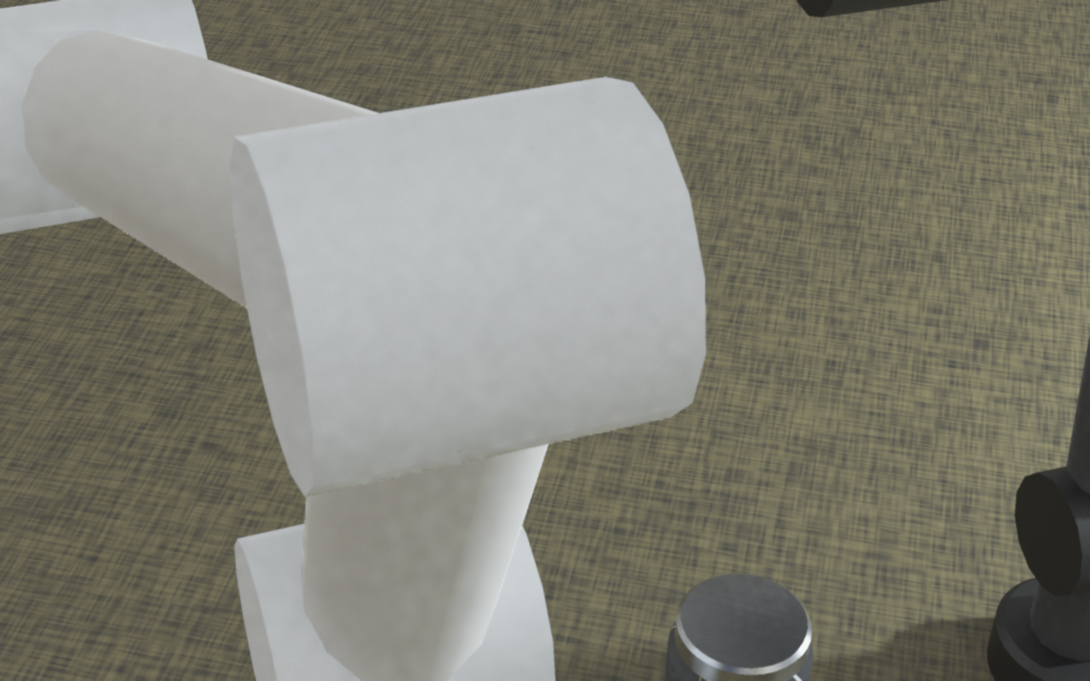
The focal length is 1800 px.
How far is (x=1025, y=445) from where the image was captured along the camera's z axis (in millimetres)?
1113

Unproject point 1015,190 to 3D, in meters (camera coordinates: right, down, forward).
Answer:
(0.349, -0.111, 1.335)

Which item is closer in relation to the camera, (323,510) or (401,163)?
(401,163)

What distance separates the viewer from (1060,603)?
0.92m

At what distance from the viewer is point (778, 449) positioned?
3.626 ft

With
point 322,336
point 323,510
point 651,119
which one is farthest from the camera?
point 323,510

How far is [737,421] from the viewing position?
3.691 ft

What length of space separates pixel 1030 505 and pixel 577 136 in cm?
51.0

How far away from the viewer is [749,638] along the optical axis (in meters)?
0.83

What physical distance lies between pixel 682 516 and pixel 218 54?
0.63 meters

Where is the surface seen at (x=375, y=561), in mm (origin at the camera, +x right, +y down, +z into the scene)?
(-55, 72, 584)

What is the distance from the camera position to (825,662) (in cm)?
97.2

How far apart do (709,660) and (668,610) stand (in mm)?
181

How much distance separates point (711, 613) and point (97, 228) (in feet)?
2.04

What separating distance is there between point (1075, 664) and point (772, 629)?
0.644 ft

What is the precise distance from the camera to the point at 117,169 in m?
0.65

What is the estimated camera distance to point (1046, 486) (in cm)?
88.5

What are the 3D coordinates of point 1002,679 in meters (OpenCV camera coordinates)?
(0.242, 0.179, 0.951)

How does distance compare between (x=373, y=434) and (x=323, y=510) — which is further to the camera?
(x=323, y=510)

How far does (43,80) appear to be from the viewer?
750mm

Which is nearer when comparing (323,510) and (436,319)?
(436,319)

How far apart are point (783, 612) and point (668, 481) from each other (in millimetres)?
246

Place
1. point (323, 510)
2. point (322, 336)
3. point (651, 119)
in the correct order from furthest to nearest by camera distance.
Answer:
point (323, 510), point (651, 119), point (322, 336)
